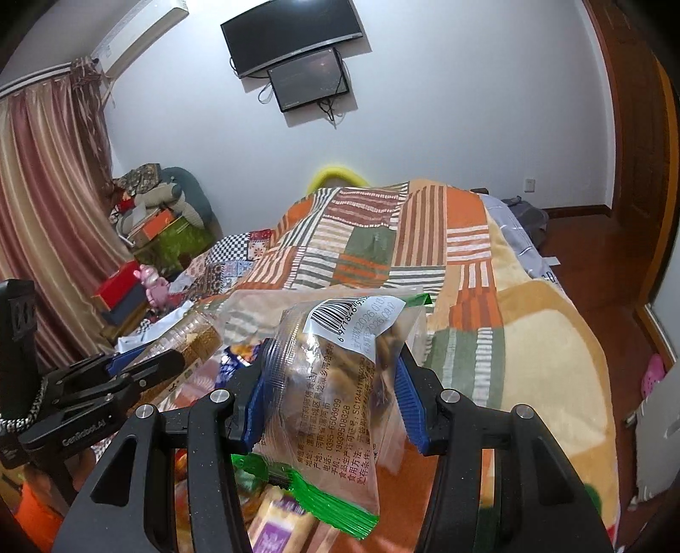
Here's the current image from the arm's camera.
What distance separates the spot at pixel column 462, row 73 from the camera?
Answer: approximately 941 mm
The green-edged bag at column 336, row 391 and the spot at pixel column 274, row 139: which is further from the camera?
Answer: the spot at pixel column 274, row 139
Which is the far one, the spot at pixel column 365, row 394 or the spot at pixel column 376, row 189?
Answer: the spot at pixel column 376, row 189
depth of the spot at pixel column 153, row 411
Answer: approximately 61 mm
